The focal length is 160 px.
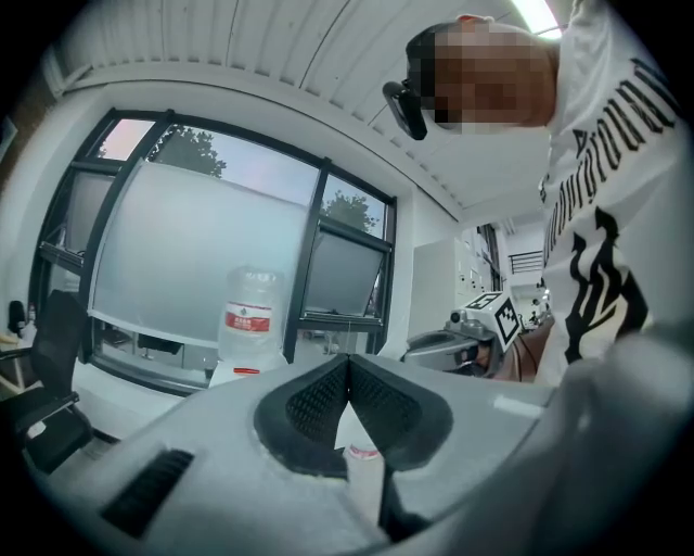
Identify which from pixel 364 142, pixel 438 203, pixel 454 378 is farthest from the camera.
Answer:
pixel 438 203

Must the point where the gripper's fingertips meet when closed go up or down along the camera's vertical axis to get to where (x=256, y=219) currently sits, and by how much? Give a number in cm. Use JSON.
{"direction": "up", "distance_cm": 48.3}

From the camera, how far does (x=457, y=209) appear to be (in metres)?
2.14

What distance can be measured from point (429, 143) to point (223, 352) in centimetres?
231.2

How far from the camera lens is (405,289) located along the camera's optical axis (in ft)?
4.91

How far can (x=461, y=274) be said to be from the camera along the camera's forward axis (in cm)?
113.4

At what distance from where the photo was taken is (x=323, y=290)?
4.776 ft

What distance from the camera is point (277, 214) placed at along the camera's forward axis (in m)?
1.22

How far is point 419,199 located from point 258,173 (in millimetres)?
1680

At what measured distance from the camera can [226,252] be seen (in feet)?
3.33

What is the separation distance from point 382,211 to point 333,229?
2.761 ft

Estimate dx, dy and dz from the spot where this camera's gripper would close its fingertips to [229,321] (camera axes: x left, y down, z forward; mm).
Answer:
(478, 133, 451)

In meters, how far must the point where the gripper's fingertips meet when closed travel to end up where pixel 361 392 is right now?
0.03

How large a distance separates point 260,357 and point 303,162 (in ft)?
5.43

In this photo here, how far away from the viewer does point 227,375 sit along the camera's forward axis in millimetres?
527

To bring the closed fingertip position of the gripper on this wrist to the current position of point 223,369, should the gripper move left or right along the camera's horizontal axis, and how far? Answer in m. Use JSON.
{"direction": "left", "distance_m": 0.548}

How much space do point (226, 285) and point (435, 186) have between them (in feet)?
7.82

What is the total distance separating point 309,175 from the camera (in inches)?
55.61

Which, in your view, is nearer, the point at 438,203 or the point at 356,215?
the point at 356,215

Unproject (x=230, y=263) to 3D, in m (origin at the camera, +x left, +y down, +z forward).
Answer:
(0.833, -0.087, 1.028)

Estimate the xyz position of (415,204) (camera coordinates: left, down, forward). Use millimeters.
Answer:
(-761, -784, 1655)

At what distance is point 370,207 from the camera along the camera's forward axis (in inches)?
70.94

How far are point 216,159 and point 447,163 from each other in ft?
7.66

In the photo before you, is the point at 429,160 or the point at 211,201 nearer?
the point at 211,201

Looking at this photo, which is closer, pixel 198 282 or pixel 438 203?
pixel 198 282

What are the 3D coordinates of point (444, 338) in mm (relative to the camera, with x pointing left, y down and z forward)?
(-149, 96, 221)

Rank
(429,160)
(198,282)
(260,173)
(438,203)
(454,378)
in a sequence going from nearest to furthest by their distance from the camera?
(454,378) → (198,282) → (260,173) → (429,160) → (438,203)
